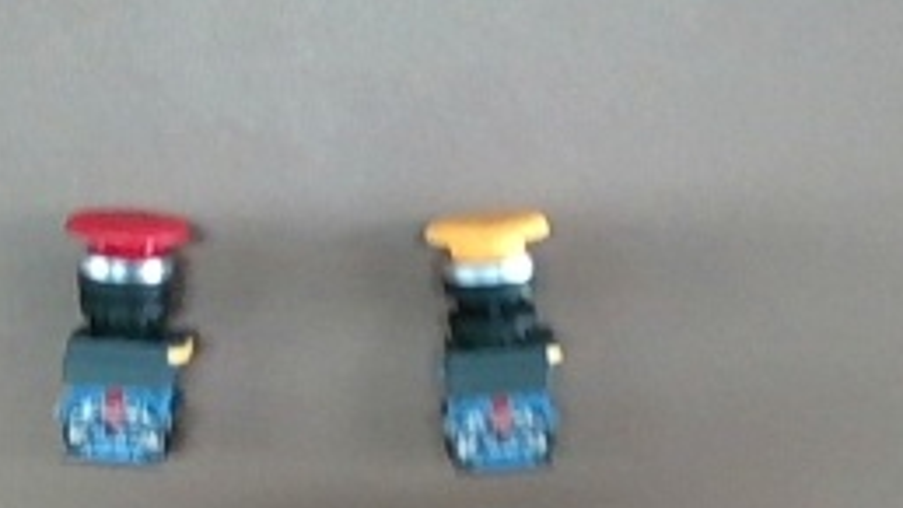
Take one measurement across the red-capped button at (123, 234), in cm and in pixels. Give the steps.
Actual size ~ 3.4 cm
Edges: (78, 234), (190, 234)
Size in the image = 190 - 78 = 112 px
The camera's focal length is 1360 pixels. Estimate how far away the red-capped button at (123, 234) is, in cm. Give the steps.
Depth = focal length * actual size / size in the image = 1360 * 3.4 / 112 = 41.3 cm
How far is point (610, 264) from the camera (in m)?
0.450
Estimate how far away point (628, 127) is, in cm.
44.1
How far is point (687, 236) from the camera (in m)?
0.449
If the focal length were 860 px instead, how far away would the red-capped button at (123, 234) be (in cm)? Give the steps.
Depth = focal length * actual size / size in the image = 860 * 3.4 / 112 = 26.1 cm
